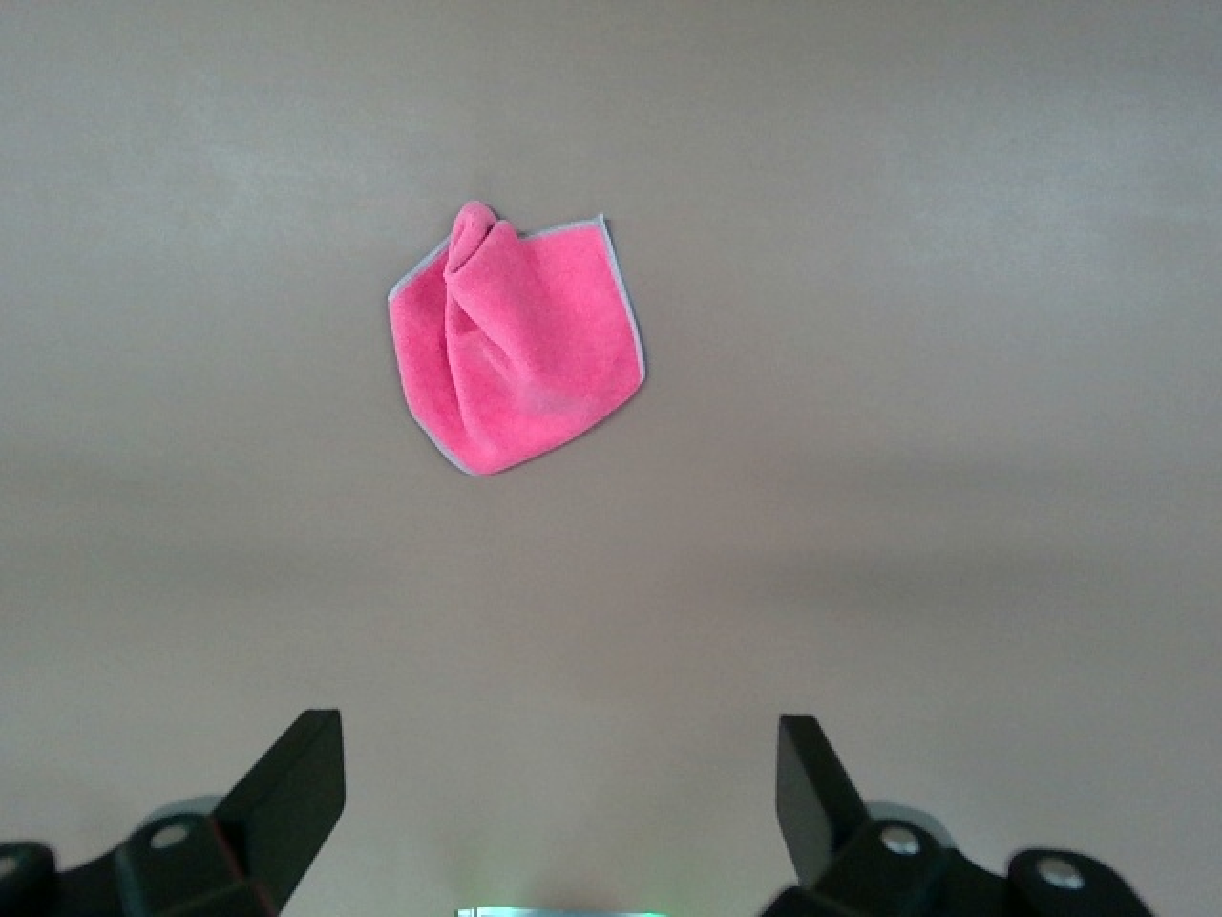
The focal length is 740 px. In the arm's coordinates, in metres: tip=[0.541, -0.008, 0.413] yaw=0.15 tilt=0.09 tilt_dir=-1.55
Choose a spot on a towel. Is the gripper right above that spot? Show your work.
Towel: at (516, 335)
Spot straight below the gripper: (602, 428)
Gap right in the picture ≈ -0.058 m
Gap up in the picture ≈ 0.074 m
Picture right, in the arm's axes = (cos(yaw), sin(yaw)) = (cos(0.15), sin(0.15)) = (0.989, 0.149)
Picture up, in the arm's axes = (-sin(yaw), cos(yaw)) = (-0.149, 0.989)
Move = gap right × picture right + gap up × picture up = -0.058 × (0.989, 0.149) + 0.074 × (-0.149, 0.989) = (-0.068, 0.065) m
Target = tip + move = (0.541, -0.008) + (-0.068, 0.065) = (0.473, 0.057) m
Length of the move = √((-0.068)² + 0.065²) = 0.094 m
Lined up (within 0.02 m)? 0.094 ≥ 0.02, so no
